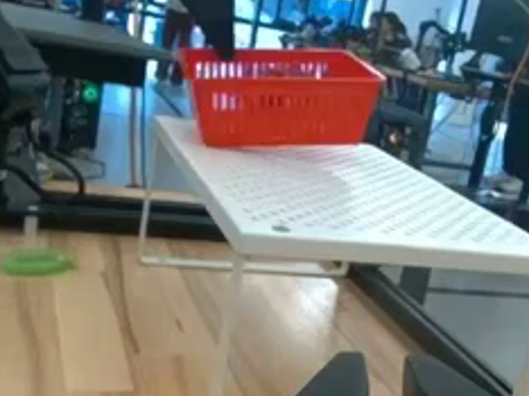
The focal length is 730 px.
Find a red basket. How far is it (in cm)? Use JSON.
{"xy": [279, 96], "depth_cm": 59.4}
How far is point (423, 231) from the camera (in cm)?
44.9
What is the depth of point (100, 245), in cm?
71.0
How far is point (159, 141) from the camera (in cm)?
64.1
